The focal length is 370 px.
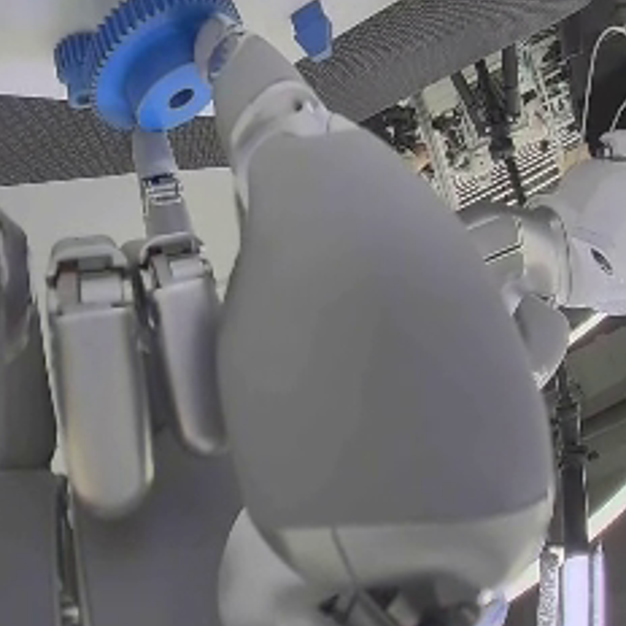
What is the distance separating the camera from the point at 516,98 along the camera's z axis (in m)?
0.608

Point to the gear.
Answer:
(149, 52)

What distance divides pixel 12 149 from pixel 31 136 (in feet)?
0.058

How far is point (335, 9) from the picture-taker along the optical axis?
18.5cm

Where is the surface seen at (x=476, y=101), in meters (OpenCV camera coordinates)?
(0.338, -0.317, 0.642)

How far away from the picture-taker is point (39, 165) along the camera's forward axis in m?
0.209

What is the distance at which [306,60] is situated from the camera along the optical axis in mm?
248

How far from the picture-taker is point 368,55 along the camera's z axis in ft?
0.965

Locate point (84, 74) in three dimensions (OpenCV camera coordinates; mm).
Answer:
(-85, -68, 105)

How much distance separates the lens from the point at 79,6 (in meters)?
0.093

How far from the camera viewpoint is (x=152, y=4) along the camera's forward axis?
0.289ft

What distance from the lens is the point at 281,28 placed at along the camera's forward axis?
18.2cm
